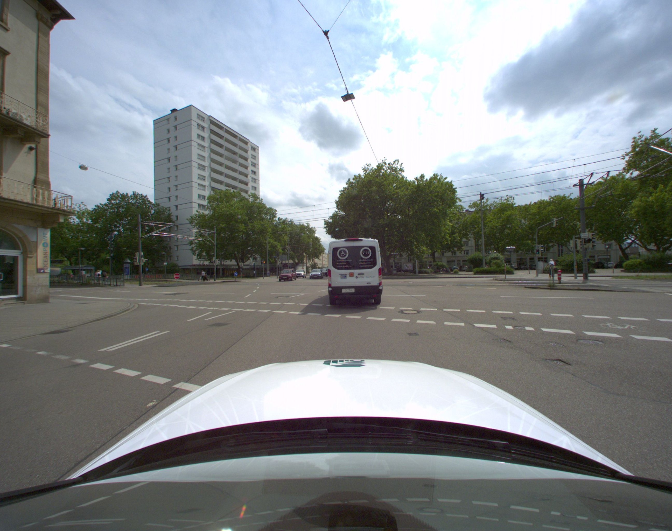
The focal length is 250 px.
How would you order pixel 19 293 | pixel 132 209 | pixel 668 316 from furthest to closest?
pixel 132 209, pixel 19 293, pixel 668 316

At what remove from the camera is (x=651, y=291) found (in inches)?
399

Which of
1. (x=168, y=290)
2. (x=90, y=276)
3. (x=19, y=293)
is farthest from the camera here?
(x=90, y=276)

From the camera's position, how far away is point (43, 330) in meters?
7.53

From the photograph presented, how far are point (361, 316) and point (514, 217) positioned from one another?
60.1m

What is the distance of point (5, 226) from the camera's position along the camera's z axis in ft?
37.0

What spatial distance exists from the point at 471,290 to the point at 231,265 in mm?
76315

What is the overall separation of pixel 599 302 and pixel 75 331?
16558mm

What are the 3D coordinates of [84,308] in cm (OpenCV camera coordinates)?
(-1139, 196, 1118)

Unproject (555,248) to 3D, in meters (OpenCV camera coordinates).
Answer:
(63.48, -4.61, 74.13)

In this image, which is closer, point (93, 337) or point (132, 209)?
point (93, 337)

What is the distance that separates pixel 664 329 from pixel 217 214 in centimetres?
5938

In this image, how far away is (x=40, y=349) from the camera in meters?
5.44

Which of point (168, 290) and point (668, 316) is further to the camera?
point (168, 290)

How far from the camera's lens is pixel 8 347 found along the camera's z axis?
229 inches

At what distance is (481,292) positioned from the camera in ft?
39.3

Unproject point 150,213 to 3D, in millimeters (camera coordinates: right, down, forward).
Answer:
(-47999, -12687, 63554)

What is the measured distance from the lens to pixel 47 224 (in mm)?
12783

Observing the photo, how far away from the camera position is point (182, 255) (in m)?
67.8

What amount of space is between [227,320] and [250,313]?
1176mm

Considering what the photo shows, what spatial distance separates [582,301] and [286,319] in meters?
10.2

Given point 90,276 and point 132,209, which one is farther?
point 132,209

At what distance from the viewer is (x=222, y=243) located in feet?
183
